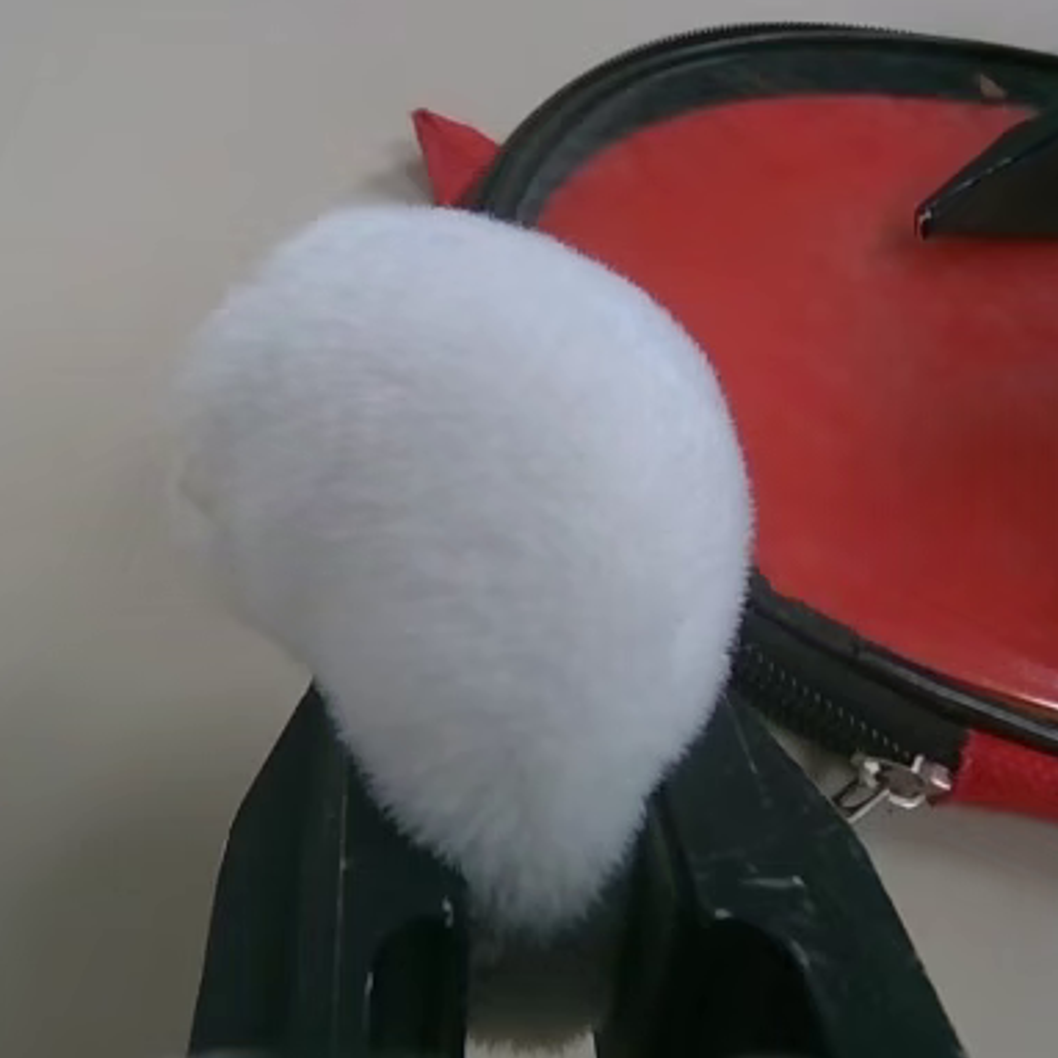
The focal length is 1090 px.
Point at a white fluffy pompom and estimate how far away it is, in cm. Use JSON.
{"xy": [465, 487], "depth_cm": 6.1}
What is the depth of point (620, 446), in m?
0.061
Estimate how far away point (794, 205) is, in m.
0.194
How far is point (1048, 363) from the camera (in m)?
0.182
